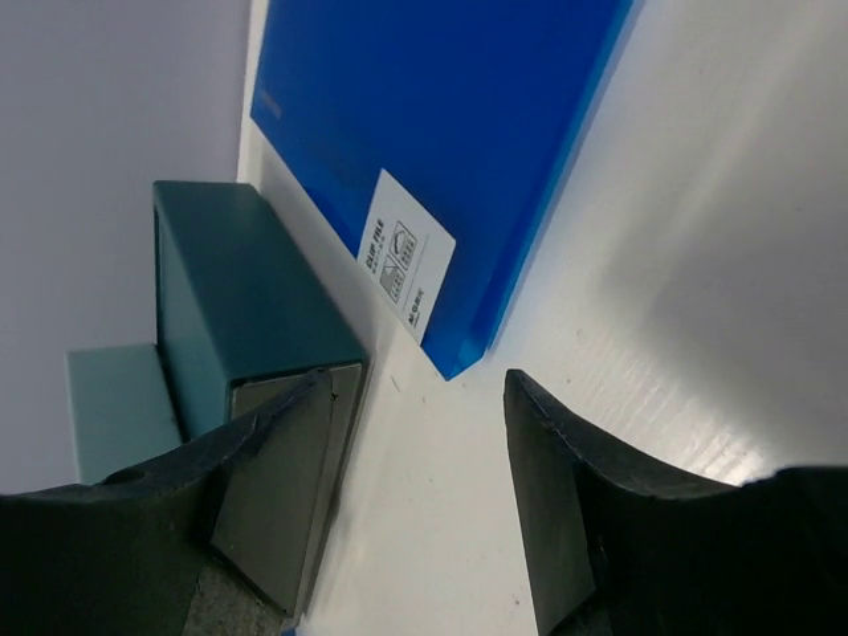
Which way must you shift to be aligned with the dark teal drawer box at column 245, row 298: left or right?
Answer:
left
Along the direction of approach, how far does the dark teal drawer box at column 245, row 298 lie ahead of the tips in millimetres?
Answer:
126
